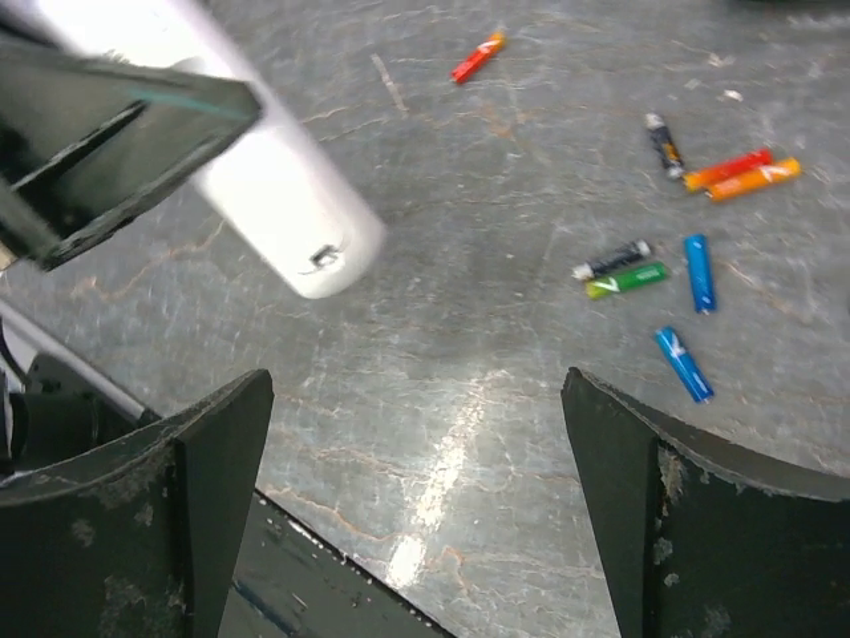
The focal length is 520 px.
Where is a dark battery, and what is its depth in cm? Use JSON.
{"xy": [659, 132], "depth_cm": 30.1}
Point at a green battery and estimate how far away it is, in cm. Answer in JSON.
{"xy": [651, 273], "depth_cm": 28.5}
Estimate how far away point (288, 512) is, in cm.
35.6
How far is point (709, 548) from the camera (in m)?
0.076
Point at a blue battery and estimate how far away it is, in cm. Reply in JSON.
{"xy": [668, 339], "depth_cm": 27.5}
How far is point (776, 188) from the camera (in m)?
0.278
